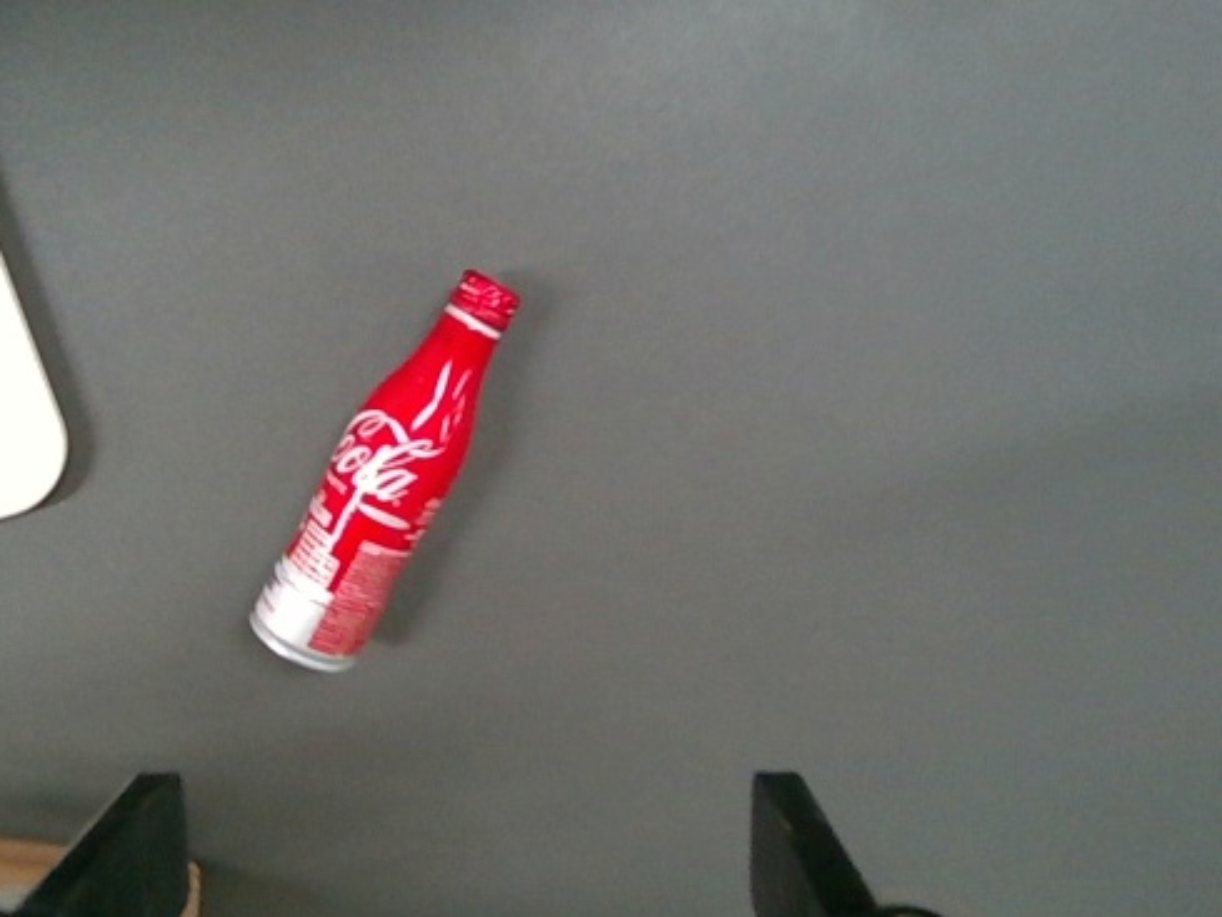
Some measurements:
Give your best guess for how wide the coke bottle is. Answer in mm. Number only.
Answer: 50
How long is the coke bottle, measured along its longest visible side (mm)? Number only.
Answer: 184
